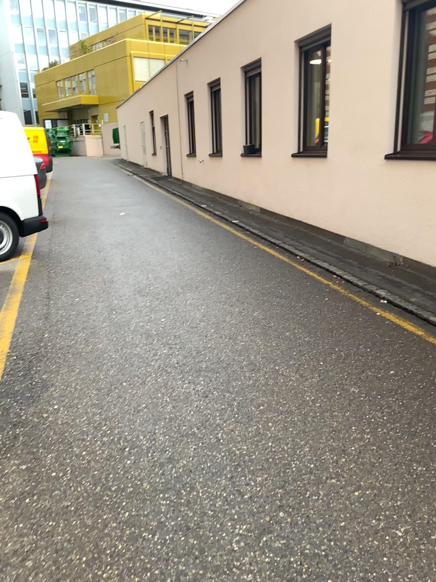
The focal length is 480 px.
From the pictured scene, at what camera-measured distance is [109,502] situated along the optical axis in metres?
2.10

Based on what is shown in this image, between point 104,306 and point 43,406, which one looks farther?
point 104,306

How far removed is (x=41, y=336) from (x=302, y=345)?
81.1 inches

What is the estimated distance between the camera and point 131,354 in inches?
140

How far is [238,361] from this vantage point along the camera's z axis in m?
3.47

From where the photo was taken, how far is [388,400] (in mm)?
2941

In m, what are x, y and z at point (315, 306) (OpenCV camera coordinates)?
(0.93, 0.21, 4.53)

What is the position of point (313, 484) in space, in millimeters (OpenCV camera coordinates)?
(442, 914, 2211)

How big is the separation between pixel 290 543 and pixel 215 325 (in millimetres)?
2348

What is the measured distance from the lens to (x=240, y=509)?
81.4 inches

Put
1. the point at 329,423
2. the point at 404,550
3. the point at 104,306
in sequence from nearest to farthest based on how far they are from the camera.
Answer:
the point at 404,550
the point at 329,423
the point at 104,306

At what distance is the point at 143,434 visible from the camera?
8.52 ft

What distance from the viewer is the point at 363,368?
3.36 meters

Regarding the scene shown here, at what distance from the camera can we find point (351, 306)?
453 cm

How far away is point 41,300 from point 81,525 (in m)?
3.01

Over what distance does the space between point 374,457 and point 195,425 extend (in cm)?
95

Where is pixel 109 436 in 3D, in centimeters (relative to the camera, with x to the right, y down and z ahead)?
(-58, 81, 257)

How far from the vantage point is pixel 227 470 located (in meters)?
2.31

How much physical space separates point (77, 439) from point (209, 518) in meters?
0.89

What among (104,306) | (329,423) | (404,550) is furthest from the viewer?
(104,306)

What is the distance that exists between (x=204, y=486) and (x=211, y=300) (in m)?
2.63

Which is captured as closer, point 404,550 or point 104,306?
point 404,550

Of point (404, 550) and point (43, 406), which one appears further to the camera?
point (43, 406)
